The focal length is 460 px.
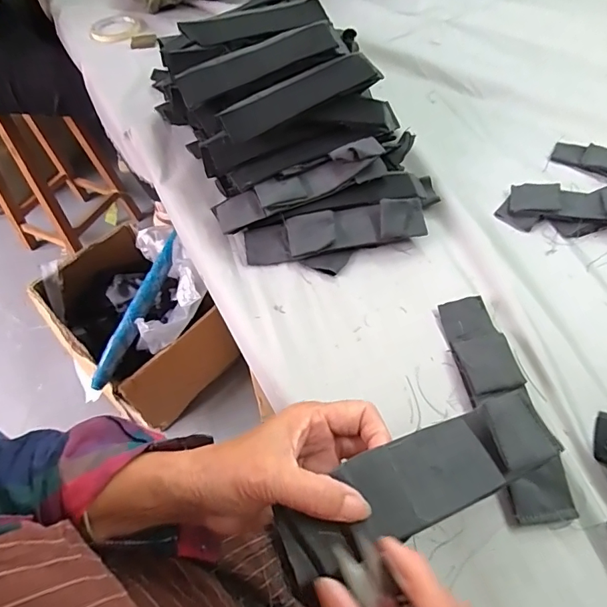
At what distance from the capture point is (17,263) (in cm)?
151.7

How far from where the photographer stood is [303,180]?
0.508m

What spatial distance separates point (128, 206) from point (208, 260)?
1144 mm

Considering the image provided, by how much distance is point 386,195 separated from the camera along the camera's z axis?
502 mm

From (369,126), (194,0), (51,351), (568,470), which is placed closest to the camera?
(568,470)

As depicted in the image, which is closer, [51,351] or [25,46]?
[25,46]

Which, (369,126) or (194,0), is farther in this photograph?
(194,0)

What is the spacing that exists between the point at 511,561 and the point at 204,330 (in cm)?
92.9

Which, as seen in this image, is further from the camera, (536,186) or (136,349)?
(136,349)

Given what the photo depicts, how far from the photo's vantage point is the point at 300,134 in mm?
511

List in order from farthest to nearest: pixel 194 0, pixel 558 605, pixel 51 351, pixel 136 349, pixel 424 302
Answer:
1. pixel 51 351
2. pixel 136 349
3. pixel 194 0
4. pixel 424 302
5. pixel 558 605

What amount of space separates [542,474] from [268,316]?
27.0 centimetres

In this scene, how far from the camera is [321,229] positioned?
497 millimetres

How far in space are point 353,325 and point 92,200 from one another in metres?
1.468

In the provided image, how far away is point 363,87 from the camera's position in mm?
510

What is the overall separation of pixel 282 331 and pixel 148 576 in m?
0.223

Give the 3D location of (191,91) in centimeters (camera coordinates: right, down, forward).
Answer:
(-12.4, -23.4, 49.4)

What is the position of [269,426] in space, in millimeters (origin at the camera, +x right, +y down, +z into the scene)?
(-21, 73, 285)

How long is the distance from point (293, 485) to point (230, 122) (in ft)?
1.244

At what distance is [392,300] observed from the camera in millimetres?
467

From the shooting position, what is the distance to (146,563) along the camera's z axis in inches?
13.66

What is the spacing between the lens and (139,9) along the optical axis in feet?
2.886

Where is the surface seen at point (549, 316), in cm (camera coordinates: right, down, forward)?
(24.5, 1.2, 45.6)
